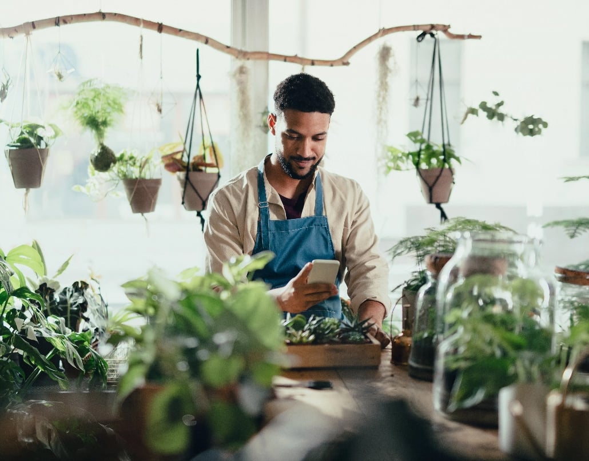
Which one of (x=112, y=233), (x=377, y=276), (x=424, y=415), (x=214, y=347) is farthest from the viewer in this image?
(x=112, y=233)

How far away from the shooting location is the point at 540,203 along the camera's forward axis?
3.56 m

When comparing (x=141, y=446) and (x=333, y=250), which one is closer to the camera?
(x=141, y=446)

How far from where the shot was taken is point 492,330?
98cm

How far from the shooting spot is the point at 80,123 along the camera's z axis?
2.87 meters

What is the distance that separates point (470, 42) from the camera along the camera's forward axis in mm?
3406

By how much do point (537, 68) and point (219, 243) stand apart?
6.56 ft

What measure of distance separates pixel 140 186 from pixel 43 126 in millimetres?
469

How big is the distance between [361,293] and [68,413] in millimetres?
1162

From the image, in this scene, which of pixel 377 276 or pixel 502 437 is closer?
pixel 502 437

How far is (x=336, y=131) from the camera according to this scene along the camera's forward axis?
331cm

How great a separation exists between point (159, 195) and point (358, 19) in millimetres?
1348

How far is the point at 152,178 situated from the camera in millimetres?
2947

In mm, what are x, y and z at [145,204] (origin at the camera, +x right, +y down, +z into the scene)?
(-674, -118, 2955)

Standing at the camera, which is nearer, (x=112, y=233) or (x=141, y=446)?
(x=141, y=446)

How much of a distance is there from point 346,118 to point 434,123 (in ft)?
1.59

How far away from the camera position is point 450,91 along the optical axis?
3.42 metres

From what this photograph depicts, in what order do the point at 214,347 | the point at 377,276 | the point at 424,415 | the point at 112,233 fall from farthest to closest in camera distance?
the point at 112,233, the point at 377,276, the point at 424,415, the point at 214,347

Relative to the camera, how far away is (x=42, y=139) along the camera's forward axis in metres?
2.75

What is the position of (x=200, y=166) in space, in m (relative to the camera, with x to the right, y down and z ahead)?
(-0.43, -0.29, 3.00)

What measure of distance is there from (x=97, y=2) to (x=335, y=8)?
116 centimetres

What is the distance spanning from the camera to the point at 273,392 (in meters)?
1.30

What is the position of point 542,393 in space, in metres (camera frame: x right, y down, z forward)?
(0.35, 0.23, 0.93)
